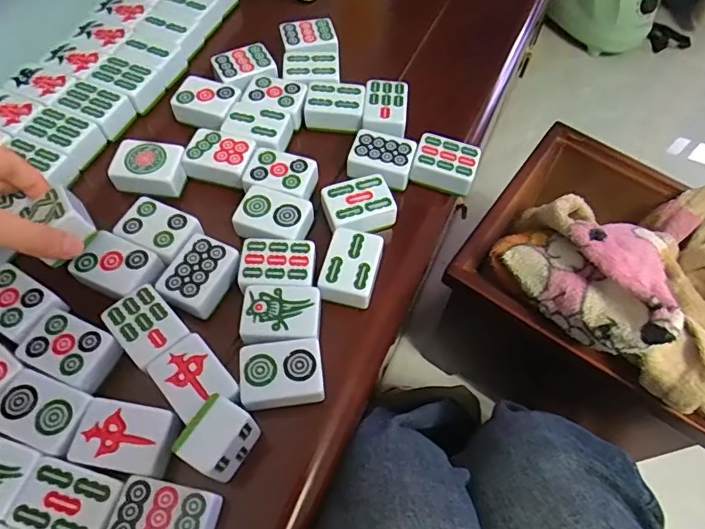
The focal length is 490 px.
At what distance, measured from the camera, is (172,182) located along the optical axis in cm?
36.8

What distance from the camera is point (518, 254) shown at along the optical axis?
512mm

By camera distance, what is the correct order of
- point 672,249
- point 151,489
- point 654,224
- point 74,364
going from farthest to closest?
1. point 654,224
2. point 672,249
3. point 74,364
4. point 151,489

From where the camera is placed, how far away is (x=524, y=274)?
506mm

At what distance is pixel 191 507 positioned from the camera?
0.257 meters

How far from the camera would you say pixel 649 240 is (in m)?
0.516

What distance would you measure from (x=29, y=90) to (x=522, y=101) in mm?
1192

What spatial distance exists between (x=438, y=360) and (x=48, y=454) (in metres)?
0.653

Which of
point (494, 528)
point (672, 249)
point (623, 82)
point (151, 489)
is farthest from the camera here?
point (623, 82)

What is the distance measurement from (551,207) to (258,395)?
1.232 ft

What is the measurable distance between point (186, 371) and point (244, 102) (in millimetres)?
223

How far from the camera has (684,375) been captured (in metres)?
0.435

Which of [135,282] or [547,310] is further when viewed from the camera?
[547,310]

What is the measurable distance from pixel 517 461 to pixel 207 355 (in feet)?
0.728

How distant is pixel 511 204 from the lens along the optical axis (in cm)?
60.3

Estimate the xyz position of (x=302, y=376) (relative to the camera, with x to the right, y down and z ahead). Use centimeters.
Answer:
(-2.9, 6.6, 29.3)

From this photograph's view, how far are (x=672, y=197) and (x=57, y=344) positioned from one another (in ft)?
2.210

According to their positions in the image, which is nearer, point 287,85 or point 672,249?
point 287,85

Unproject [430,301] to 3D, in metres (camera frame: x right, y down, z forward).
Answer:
(0.132, 0.062, 0.824)

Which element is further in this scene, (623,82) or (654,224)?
(623,82)

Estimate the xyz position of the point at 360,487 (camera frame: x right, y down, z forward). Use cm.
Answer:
(0.5, 13.1, 29.0)

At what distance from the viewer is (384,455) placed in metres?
0.305

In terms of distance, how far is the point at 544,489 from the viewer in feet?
1.068
